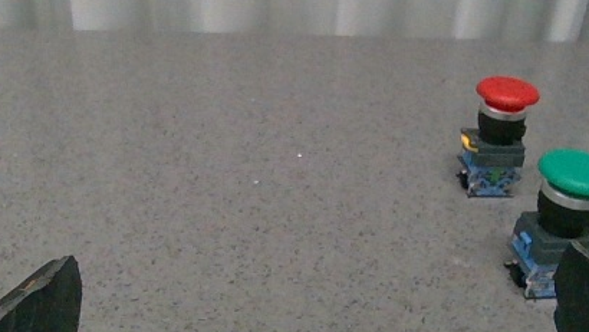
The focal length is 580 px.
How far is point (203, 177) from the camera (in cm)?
40.9
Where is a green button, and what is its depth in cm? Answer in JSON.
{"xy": [576, 173], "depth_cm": 27.9}
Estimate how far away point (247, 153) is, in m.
0.44
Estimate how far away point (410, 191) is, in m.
0.39
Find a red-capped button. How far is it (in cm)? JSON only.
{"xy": [509, 94], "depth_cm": 35.6}
